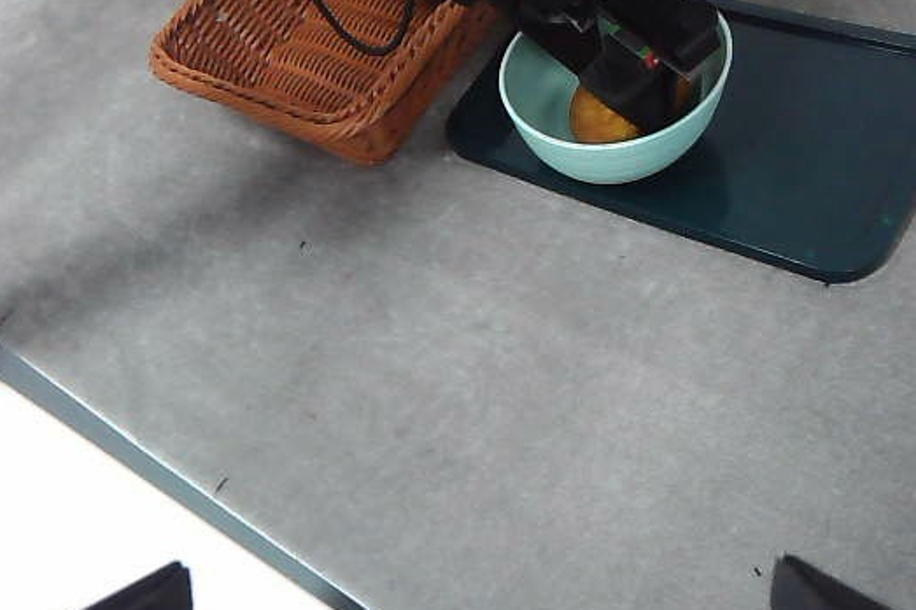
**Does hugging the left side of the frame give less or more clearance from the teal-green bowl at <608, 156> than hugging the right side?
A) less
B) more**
B) more

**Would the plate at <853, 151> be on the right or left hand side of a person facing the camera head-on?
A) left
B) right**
A) left

